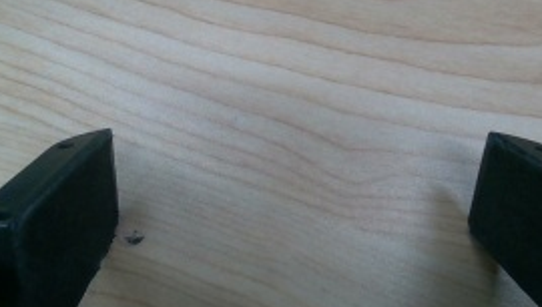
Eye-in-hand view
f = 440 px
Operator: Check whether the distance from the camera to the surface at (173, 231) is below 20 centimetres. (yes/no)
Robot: yes
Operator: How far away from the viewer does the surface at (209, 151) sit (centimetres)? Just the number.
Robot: 10.9
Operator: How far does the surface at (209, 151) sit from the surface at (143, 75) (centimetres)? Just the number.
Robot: 3.0
